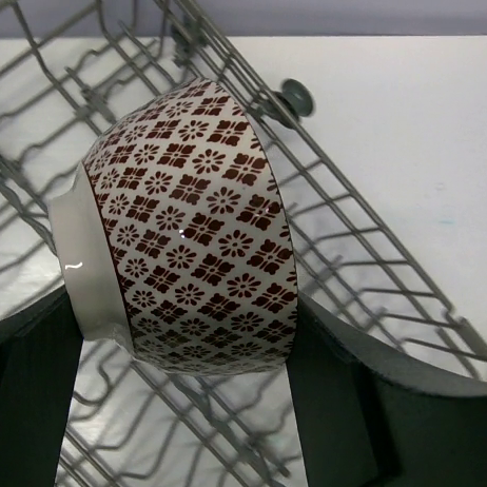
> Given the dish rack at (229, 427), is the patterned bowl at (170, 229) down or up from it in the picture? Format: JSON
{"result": "up"}
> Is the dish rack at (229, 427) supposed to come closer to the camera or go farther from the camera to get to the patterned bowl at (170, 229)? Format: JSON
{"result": "closer"}
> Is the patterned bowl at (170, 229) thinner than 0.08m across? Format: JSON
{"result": true}
